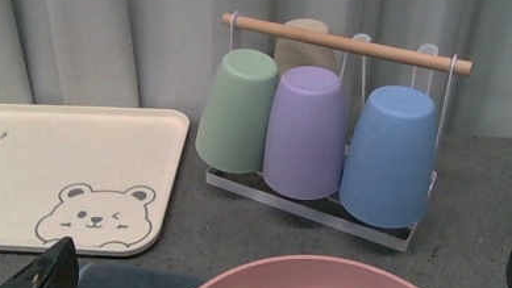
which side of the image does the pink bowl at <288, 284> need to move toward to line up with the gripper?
Left.
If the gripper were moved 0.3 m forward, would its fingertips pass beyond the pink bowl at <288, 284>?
Yes.
